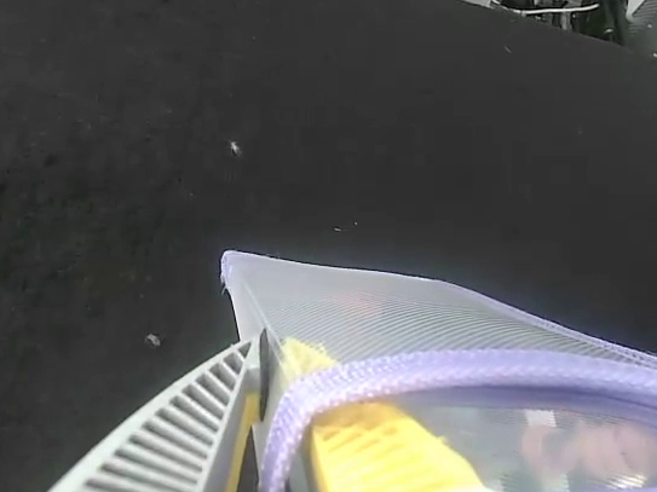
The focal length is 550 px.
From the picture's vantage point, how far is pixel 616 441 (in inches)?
5.97

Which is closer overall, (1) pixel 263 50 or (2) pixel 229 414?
(2) pixel 229 414

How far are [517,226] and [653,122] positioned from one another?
14.6cm

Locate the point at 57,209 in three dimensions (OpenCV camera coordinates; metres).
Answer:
(-0.146, -0.020, 0.297)

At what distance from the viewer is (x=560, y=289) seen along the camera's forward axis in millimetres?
326

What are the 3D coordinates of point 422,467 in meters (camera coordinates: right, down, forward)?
(0.015, 0.035, 0.087)

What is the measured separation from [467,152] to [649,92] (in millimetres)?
160

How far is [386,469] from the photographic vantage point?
87 millimetres

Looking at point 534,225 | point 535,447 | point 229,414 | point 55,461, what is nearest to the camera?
point 229,414

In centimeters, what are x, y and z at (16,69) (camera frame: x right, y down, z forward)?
(-19.0, -10.7, 33.5)

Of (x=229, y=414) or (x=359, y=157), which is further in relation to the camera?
(x=359, y=157)

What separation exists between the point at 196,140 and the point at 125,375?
14.1 centimetres

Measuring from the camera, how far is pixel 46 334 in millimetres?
269

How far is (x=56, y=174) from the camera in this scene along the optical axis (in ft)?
1.005

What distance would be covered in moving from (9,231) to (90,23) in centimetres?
15.4

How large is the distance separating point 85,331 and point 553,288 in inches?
10.21

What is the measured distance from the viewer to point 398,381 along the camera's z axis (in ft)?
0.346

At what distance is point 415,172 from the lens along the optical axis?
0.343 metres

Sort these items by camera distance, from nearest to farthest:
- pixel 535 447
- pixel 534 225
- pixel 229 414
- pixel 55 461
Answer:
pixel 229 414
pixel 535 447
pixel 55 461
pixel 534 225

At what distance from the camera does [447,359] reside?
113mm

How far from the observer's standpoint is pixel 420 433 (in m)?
0.095

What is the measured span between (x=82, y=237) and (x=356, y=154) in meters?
0.164
